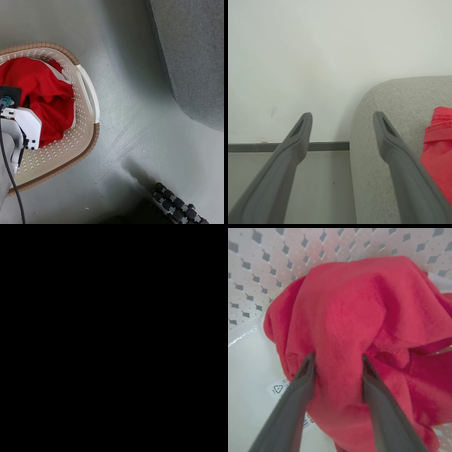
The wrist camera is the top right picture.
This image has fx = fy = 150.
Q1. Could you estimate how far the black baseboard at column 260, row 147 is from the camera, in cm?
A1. Approx. 57.6 centimeters.

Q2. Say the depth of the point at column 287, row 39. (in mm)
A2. Approx. 370 millimeters.

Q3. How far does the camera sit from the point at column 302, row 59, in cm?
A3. Approx. 39.6 centimeters.

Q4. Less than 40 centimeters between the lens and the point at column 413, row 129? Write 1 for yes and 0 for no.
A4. 1

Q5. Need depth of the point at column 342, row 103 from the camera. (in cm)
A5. Approx. 47.4 centimeters.

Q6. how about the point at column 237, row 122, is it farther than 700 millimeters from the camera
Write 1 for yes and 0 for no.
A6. 0

